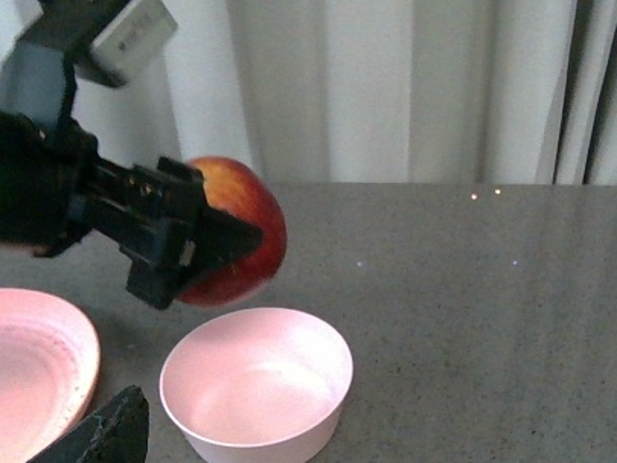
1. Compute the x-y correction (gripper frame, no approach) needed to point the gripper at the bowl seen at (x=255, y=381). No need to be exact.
8 centimetres to the left, 22 centimetres down
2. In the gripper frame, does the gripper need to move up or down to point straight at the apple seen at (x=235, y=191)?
down
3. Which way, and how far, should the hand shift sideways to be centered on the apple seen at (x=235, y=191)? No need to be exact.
7 centimetres to the left
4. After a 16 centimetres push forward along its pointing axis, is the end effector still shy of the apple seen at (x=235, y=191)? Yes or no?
yes
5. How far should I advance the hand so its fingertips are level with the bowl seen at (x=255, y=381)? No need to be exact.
around 26 centimetres
